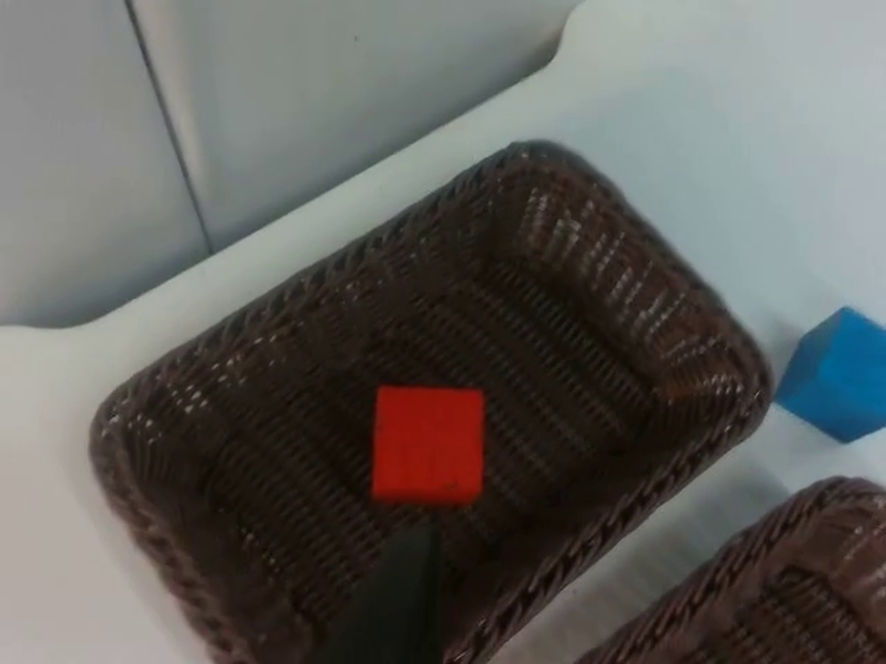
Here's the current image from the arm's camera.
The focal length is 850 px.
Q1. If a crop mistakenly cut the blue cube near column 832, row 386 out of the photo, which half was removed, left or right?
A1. Right.

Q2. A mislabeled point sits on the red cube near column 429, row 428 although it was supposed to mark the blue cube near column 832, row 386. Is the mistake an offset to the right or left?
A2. Left.

